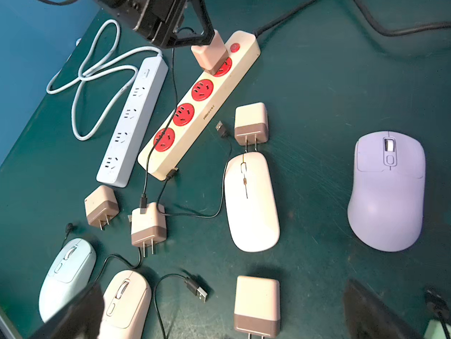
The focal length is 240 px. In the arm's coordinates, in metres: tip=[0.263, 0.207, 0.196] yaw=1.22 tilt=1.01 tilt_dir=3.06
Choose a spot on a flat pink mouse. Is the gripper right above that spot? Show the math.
Flat pink mouse: pixel (251, 202)
Where the gripper would land: (286, 305)
Gap right in the picture: about -0.025 m
Gap up in the picture: about 0.096 m
Picture right, in the arm's axes = (cos(yaw), sin(yaw)) = (cos(1.22), sin(1.22)) = (0.344, 0.939)
Picture up, in the arm's axes = (-sin(yaw), cos(yaw)) = (-0.939, 0.344)
Move = gap right * picture right + gap up * picture up = -0.025 * (0.344, 0.939) + 0.096 * (-0.939, 0.344) = (-0.099, 0.010) m
Target = tip + move = (0.263, 0.207) + (-0.099, 0.010) = (0.164, 0.217) m
Distance to move = sqrt((-0.099)^2 + 0.010^2) = 0.100 m
Lined up (within 0.02 m)? 0.100 >= 0.02, so no
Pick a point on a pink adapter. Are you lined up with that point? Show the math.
Pink adapter: pixel (209, 55)
Where the gripper would land: (286, 305)
Gap right in the picture: about -0.061 m
Gap up in the picture: about 0.290 m
Picture right, in the arm's axes = (cos(yaw), sin(yaw)) = (cos(1.22), sin(1.22)) = (0.344, 0.939)
Picture up, in the arm's axes = (-sin(yaw), cos(yaw)) = (-0.939, 0.344)
Move = gap right * picture right + gap up * picture up = -0.061 * (0.344, 0.939) + 0.290 * (-0.939, 0.344) = (-0.293, 0.042) m
Target = tip + move = (0.263, 0.207) + (-0.293, 0.042) = (-0.030, 0.249) m
Distance to move = sqrt((-0.293)^2 + 0.042^2) = 0.296 m
Lined up (within 0.02 m)? 0.296 >= 0.02, so no
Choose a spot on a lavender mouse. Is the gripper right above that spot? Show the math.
Lavender mouse: pixel (390, 190)
Where the gripper would land: (286, 305)
Gap right in the picture: about 0.108 m
Gap up in the picture: about 0.088 m
Picture right, in the arm's axes = (cos(yaw), sin(yaw)) = (cos(1.22), sin(1.22)) = (0.344, 0.939)
Picture up, in the arm's axes = (-sin(yaw), cos(yaw)) = (-0.939, 0.344)
Move = gap right * picture right + gap up * picture up = 0.108 * (0.344, 0.939) + 0.088 * (-0.939, 0.344) = (-0.045, 0.132) m
Target = tip + move = (0.263, 0.207) + (-0.045, 0.132) = (0.218, 0.339) m
Distance to move = sqrt((-0.045)^2 + 0.132^2) = 0.139 m
Lined up (within 0.02 m)? 0.139 >= 0.02, so no
